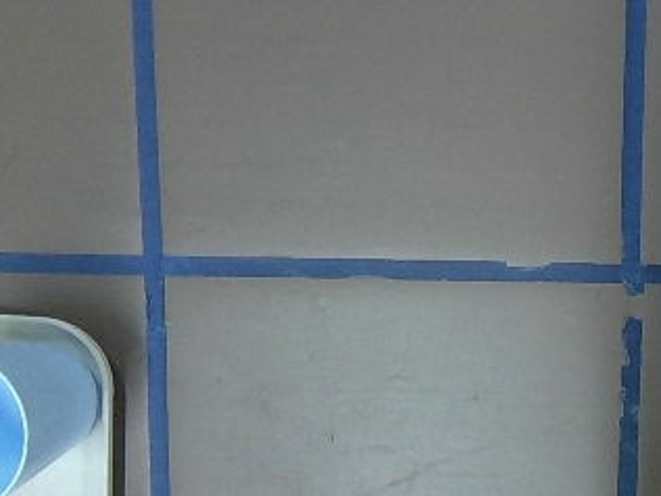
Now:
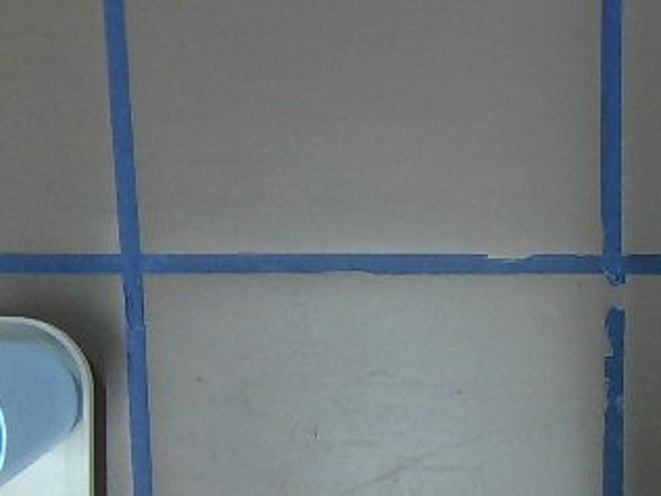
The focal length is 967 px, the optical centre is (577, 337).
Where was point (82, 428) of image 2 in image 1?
[102, 428]
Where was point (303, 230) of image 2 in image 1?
[324, 235]
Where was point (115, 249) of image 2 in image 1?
[138, 250]
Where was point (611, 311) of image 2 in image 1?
[629, 321]
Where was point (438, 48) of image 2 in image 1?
[461, 57]
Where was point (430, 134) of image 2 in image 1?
[452, 141]
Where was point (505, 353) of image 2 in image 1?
[522, 360]
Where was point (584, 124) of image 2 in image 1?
[605, 133]
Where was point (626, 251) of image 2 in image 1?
[645, 260]
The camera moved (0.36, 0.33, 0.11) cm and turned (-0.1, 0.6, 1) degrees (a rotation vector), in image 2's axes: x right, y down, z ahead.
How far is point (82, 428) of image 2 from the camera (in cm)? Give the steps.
Match in image 1: (102, 428)
Lens distortion: small
Without the rotation = (102, 428) rotated by (0.1, -0.6, -1) degrees = (91, 435)
Parallax in x = 91 - 82 = 9 px, too small to triangulate
Estimated depth ≈ 48.4 cm
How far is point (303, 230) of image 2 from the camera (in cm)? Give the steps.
Match in image 1: (324, 235)
Lens distortion: small
Without the rotation = (324, 235) rotated by (0.1, -0.6, -1) degrees = (311, 238)
Parallax in x = 311 - 303 = 8 px, too small to triangulate
Estimated depth ≈ 48.0 cm
